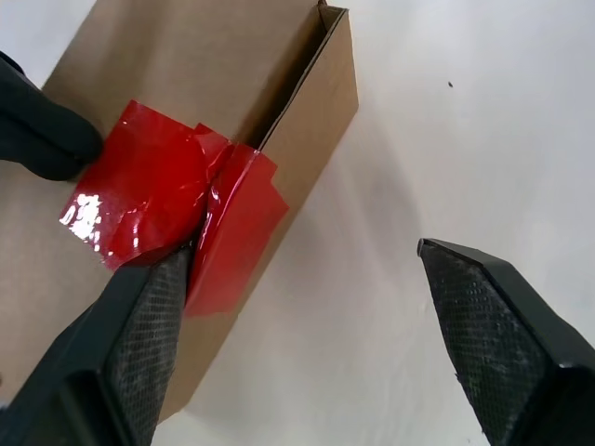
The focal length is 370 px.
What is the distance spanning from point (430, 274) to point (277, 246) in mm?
71

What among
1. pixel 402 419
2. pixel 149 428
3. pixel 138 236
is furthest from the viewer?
pixel 402 419

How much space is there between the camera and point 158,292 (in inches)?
2.90

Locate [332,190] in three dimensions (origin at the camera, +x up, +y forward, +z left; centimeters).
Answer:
(1.2, 15.3, -1.6)

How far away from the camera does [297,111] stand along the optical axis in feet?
0.358

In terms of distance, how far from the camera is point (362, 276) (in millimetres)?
142

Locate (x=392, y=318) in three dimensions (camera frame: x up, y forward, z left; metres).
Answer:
(-0.036, 0.135, -0.037)

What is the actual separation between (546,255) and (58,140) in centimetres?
15.9

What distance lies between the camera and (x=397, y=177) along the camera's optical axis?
145 millimetres

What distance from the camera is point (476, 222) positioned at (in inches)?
5.21

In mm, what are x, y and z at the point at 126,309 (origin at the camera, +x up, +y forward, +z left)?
(-16, 63, 29)

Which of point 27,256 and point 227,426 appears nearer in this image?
point 27,256

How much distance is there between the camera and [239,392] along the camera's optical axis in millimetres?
146

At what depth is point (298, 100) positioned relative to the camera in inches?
4.23

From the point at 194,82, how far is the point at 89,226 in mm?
53

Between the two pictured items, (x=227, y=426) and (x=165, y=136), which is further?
(x=227, y=426)

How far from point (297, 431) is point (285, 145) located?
10.6cm

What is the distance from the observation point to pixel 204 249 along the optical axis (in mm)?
100

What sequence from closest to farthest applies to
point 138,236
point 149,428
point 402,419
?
point 149,428
point 138,236
point 402,419

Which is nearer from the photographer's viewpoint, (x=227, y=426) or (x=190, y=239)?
(x=190, y=239)

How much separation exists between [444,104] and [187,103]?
0.330ft

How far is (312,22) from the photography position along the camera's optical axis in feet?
0.348

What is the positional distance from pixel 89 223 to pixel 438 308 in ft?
0.327
